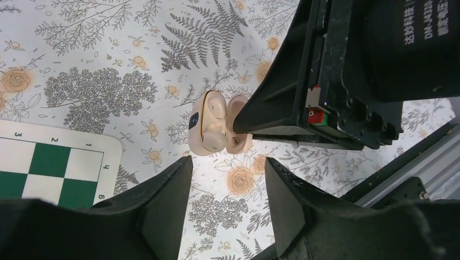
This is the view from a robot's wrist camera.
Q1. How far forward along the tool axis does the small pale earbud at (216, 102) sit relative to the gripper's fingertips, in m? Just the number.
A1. 0.054

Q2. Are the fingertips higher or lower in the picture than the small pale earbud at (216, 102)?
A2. lower

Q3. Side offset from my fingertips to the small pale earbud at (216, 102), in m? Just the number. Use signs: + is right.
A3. -0.010

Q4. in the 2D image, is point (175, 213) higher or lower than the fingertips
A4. lower

